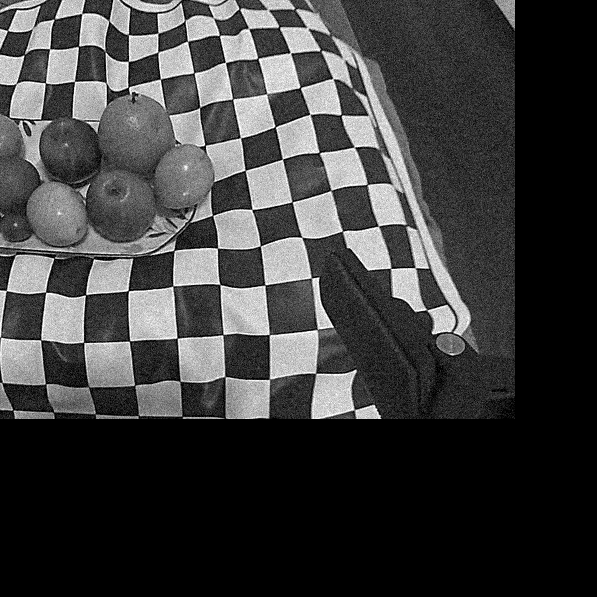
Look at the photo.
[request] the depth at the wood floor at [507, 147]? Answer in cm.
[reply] Close to 145.7 cm.
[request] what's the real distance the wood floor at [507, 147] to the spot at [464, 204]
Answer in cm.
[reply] Just about 37.8 cm.
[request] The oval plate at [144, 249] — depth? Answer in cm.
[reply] That's 38.0 cm.
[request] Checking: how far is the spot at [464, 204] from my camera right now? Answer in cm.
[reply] 131.5 cm or so.
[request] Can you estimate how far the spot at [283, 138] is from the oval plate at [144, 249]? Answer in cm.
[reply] Straight line: 17.3 cm.
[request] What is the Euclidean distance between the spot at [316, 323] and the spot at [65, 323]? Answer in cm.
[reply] It comes to 20.2 cm.
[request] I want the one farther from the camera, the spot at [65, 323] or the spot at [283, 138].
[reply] the spot at [283, 138]
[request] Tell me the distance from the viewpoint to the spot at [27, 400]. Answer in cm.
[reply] Looks like 31.2 cm.
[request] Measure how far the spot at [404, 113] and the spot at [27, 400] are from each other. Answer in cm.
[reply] Looks like 145.2 cm.
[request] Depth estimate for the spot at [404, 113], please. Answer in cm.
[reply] 146.6 cm or so.
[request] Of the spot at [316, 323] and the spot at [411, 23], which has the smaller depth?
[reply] The spot at [316, 323] is nearer.
